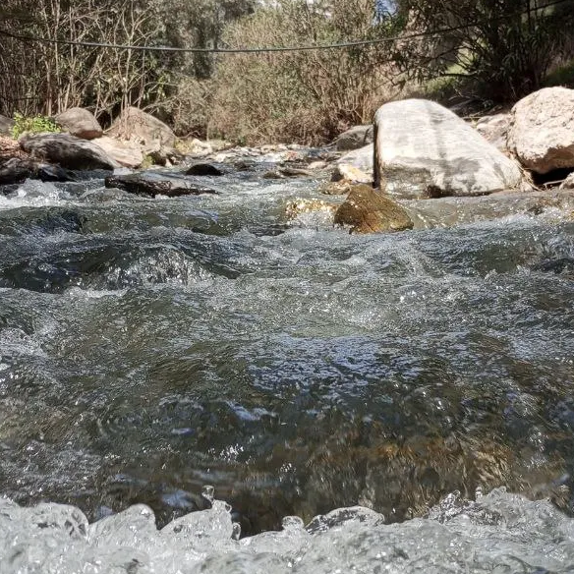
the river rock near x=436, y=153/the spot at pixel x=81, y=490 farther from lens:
river rock near x=436, y=153
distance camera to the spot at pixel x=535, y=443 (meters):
1.97
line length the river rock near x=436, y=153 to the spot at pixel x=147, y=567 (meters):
3.49
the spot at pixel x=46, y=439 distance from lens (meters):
2.03
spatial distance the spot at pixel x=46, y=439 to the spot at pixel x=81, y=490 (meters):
0.18
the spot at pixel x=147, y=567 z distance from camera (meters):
1.76
